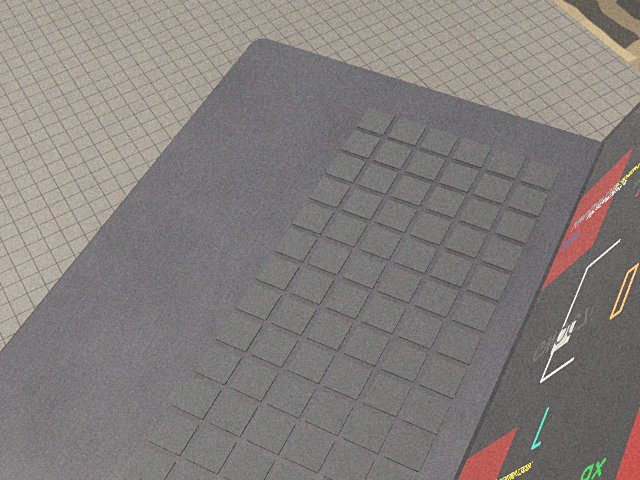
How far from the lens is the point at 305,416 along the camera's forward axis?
0.41m

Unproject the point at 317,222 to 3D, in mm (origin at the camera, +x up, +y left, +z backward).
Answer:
(9, 1, -470)

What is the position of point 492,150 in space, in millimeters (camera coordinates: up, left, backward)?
(48, -93, -496)

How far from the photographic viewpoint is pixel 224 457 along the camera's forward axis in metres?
0.39

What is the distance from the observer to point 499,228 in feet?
1.52

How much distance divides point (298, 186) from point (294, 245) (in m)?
0.04

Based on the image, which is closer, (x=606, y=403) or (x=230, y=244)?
(x=606, y=403)

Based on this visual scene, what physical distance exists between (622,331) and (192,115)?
303 millimetres

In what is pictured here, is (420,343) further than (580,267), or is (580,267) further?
(420,343)

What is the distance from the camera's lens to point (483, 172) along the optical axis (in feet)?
1.60

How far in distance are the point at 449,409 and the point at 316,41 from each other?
0.27m

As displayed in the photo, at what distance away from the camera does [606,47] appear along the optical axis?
560mm

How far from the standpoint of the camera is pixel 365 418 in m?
0.40

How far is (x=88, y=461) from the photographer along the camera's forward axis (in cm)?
39.7

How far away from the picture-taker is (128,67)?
0.57 metres

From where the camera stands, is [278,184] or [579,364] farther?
[278,184]

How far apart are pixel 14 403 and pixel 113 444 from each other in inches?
2.06

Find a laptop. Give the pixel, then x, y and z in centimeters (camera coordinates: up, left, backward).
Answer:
(344, 297), at (-2.8, -1.2, -44.1)
